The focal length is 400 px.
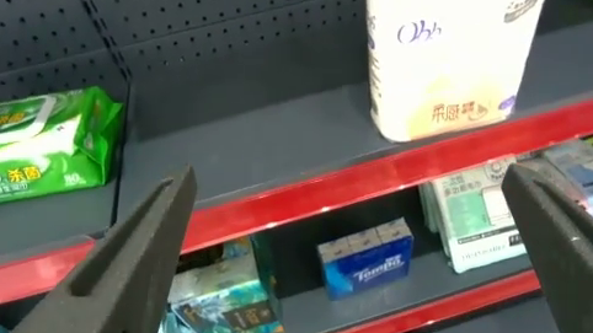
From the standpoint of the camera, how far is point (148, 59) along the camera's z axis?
1.979 feet

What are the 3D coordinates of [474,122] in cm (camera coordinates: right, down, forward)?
(19.0, -4.7, 42.2)

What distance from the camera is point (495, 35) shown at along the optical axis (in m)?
0.361

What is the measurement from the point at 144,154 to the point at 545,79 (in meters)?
0.478

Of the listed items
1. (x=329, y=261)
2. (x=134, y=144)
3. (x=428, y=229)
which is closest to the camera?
(x=134, y=144)

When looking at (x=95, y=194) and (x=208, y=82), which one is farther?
(x=208, y=82)

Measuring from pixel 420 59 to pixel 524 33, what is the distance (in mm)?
99

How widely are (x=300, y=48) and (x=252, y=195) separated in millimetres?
273

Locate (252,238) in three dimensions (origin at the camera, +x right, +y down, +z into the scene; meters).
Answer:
(-0.067, 0.114, 0.632)

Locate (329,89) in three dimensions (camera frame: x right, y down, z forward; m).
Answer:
(0.042, -0.096, 0.510)

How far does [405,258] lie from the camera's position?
2.263 feet

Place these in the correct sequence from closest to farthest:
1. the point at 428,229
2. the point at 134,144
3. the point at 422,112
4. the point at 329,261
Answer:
the point at 422,112, the point at 134,144, the point at 329,261, the point at 428,229

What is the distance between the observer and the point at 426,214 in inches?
31.02

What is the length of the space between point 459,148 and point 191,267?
0.407 meters

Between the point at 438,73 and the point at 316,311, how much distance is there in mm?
489

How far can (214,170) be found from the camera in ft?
1.433

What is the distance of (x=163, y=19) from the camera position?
58.2 centimetres

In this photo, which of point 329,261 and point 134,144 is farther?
point 329,261

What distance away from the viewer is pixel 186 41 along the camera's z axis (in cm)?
60.1

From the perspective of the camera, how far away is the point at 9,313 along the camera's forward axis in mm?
807

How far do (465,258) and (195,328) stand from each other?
0.487 metres

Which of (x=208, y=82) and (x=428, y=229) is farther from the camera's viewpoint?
(x=428, y=229)

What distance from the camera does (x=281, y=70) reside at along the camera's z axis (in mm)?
556
